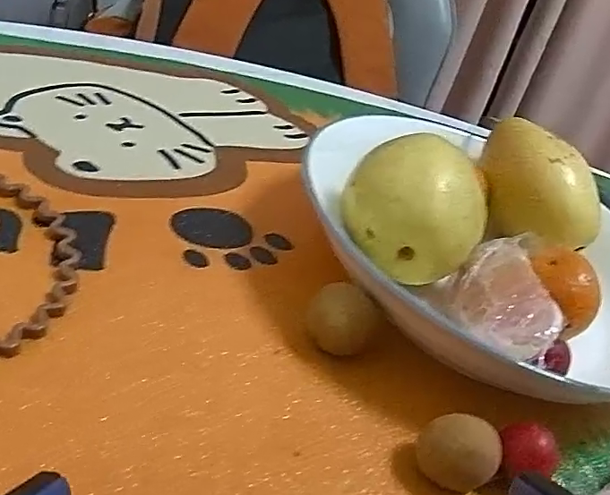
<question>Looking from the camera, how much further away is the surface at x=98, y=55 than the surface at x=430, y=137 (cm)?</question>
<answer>Depth difference is 15.7cm.</answer>
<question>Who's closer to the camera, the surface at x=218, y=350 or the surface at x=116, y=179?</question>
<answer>The surface at x=218, y=350 sits closer.</answer>
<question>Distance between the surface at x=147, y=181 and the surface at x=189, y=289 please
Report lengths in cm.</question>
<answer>It comes to 8.0cm.</answer>
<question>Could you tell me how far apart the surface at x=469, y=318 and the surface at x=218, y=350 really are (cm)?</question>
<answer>9.4cm or so.</answer>
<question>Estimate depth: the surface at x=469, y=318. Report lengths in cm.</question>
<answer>That's 24.6cm.</answer>
